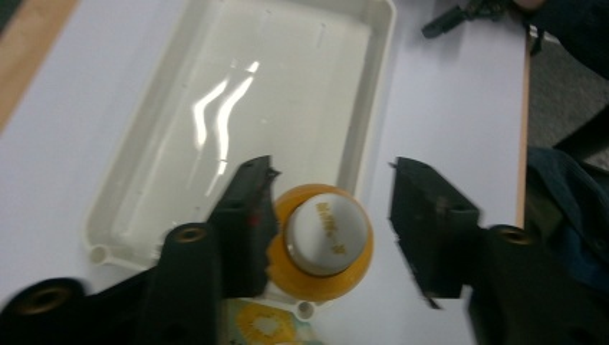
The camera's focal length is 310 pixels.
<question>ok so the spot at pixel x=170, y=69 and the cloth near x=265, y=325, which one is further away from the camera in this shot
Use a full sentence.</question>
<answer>Of the spot at pixel x=170, y=69 and the cloth near x=265, y=325, the one with the larger depth is the spot at pixel x=170, y=69.</answer>
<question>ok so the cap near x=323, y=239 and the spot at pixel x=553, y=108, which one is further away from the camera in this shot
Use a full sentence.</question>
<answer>Of the cap near x=323, y=239 and the spot at pixel x=553, y=108, the one with the larger depth is the spot at pixel x=553, y=108.</answer>
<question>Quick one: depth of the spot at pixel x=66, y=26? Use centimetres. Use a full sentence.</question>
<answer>Along the camera's viewing axis, the spot at pixel x=66, y=26 is 33 centimetres out.</answer>
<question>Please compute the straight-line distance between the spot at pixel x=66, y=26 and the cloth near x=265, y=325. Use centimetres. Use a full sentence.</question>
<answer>The distance separating the spot at pixel x=66, y=26 and the cloth near x=265, y=325 is roughly 37 centimetres.</answer>
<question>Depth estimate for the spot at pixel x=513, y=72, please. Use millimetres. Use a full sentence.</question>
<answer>In this image, the depth of the spot at pixel x=513, y=72 is roughly 344 millimetres.</answer>
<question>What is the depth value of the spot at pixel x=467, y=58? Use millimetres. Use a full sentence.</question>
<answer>The spot at pixel x=467, y=58 sits 346 millimetres from the camera.</answer>
